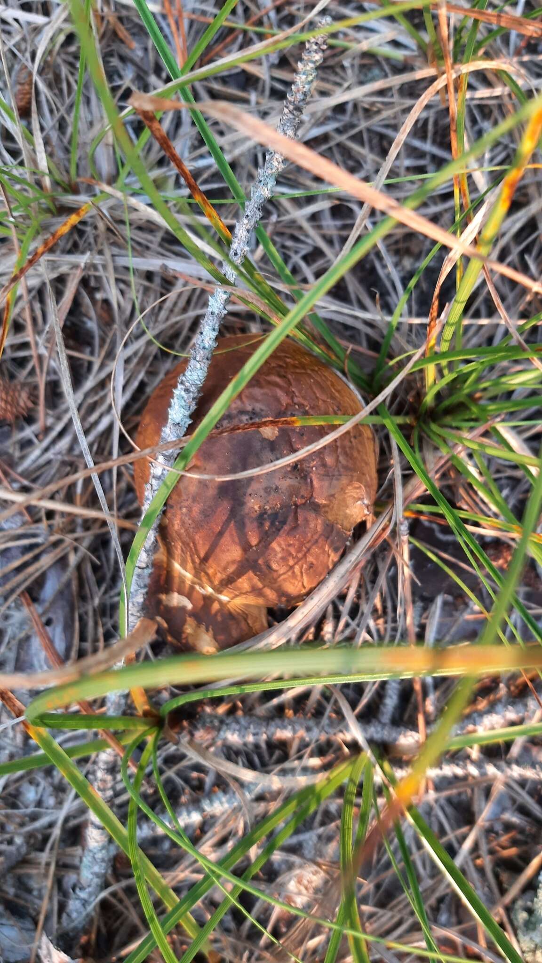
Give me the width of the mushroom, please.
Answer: Approx. 7.5 centimeters.
